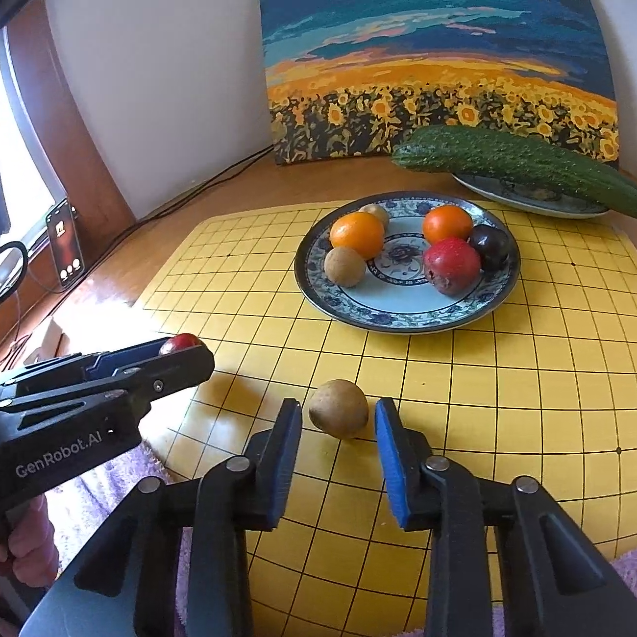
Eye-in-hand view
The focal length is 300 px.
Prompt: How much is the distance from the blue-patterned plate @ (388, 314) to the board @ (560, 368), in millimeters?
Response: 102mm

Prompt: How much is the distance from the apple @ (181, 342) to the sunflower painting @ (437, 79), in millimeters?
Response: 395mm

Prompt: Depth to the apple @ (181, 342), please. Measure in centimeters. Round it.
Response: 15cm

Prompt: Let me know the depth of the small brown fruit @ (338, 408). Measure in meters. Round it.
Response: 0.12m

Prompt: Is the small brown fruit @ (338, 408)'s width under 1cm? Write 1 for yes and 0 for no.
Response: 0

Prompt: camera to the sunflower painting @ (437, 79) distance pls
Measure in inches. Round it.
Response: 10in

